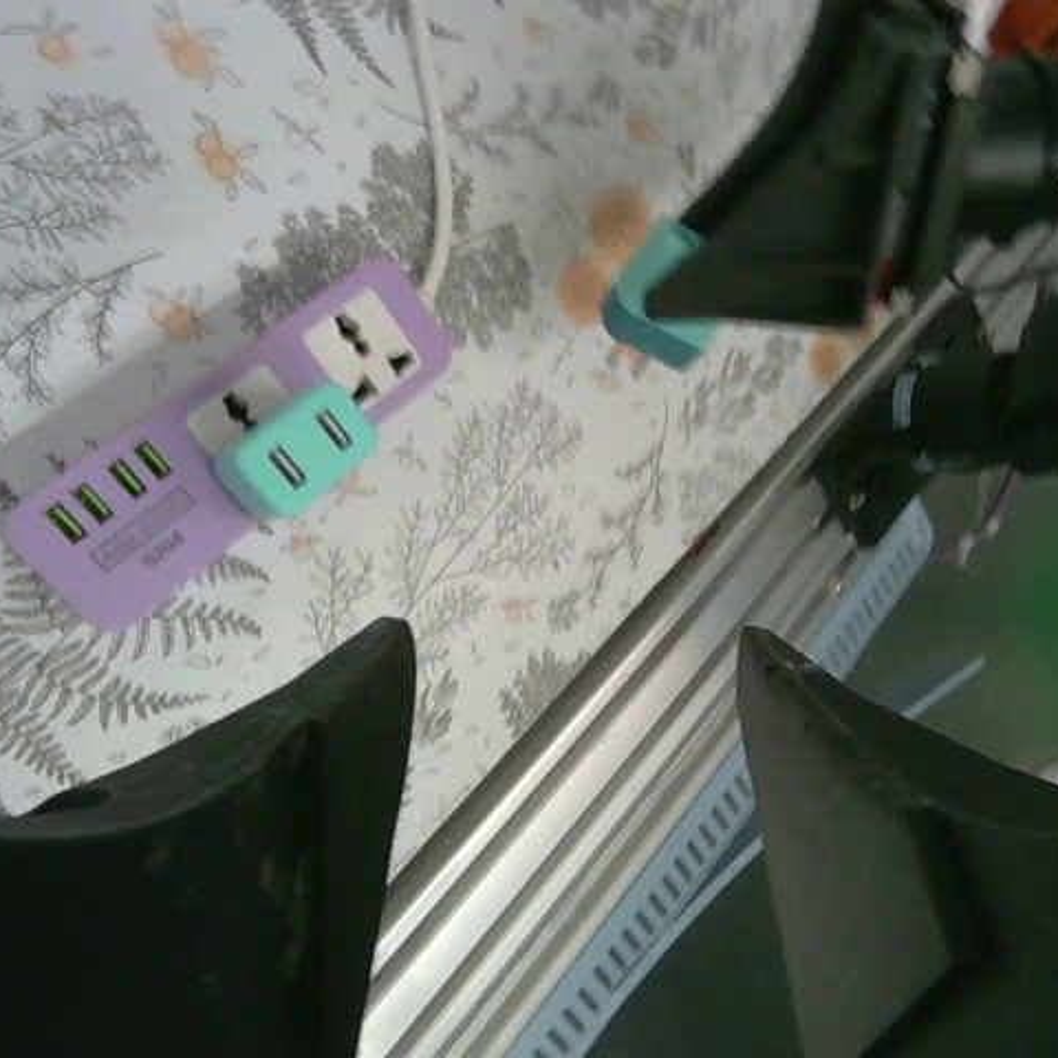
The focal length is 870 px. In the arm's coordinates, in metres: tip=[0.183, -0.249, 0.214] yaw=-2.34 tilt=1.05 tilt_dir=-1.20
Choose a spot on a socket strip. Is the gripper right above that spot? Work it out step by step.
Socket strip: at (142, 516)
Going straight down, the gripper lands at: (251, 599)
Error right in the image: about -0.043 m
Error up in the image: about 0.028 m
Image right, in the arm's axes = (cos(yaw), sin(yaw)) = (cos(-2.34), sin(-2.34)) = (-0.696, -0.718)
Image up, in the arm's axes = (-sin(yaw), cos(yaw)) = (0.718, -0.696)
Move = error right * image right + error up * image up = -0.043 * (-0.696, -0.718) + 0.028 * (0.718, -0.696) = (0.050, 0.011) m
Target = tip + move = (0.183, -0.249) + (0.050, 0.011) = (0.233, -0.238) m
Length of the move = sqrt(0.050^2 + 0.011^2) = 0.051 m
Lined up (within 0.02 m)? 0.051 >= 0.02, so no
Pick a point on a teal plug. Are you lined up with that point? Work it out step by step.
Teal plug: at (307, 446)
Going straight down, the gripper lands at: (251, 599)
Error right in the image: about -0.006 m, ignoring height (the point only appears right of the landing spot because of the viewpoint)
Error up in the image: about 0.047 m
Image right, in the arm's axes = (cos(yaw), sin(yaw)) = (cos(-2.34), sin(-2.34)) = (-0.696, -0.718)
Image up, in the arm's axes = (-sin(yaw), cos(yaw)) = (0.718, -0.696)
Move = error right * image right + error up * image up = -0.006 * (-0.696, -0.718) + 0.047 * (0.718, -0.696) = (0.038, -0.028) m
Target = tip + move = (0.183, -0.249) + (0.038, -0.028) = (0.221, -0.277) m
Length of the move = sqrt(0.038^2 + (-0.028)^2) = 0.047 m
Lined up (within 0.02 m)? 0.047 >= 0.02, so no
